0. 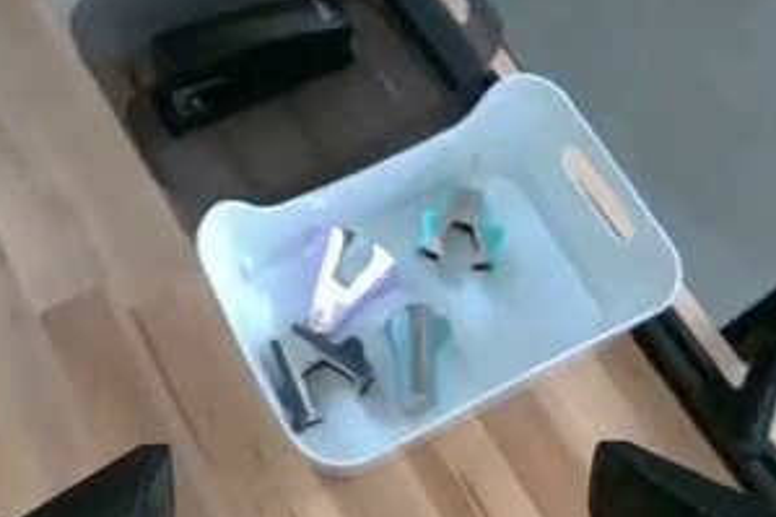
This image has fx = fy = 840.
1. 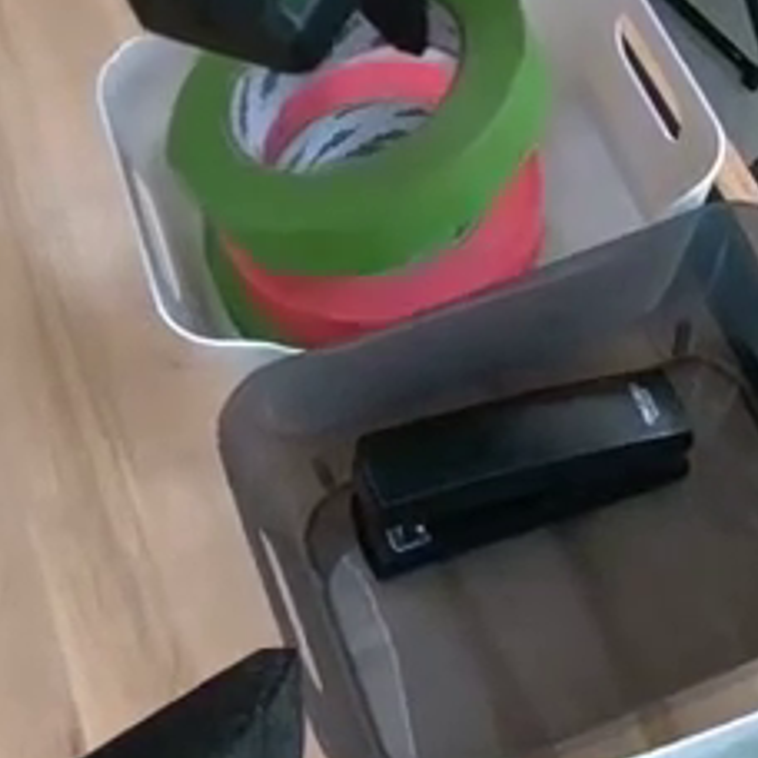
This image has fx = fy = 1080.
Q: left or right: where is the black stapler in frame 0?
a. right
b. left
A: b
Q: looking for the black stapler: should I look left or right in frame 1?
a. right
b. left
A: a
